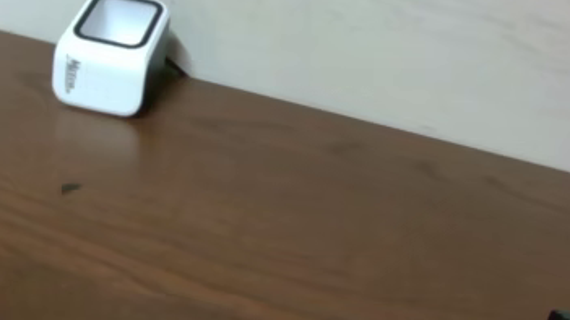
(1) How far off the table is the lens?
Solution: 24.4 centimeters
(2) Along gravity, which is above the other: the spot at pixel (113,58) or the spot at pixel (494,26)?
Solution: the spot at pixel (494,26)
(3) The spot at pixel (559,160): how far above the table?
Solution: 1.5 centimeters
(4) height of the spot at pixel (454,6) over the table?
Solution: 14.8 centimeters
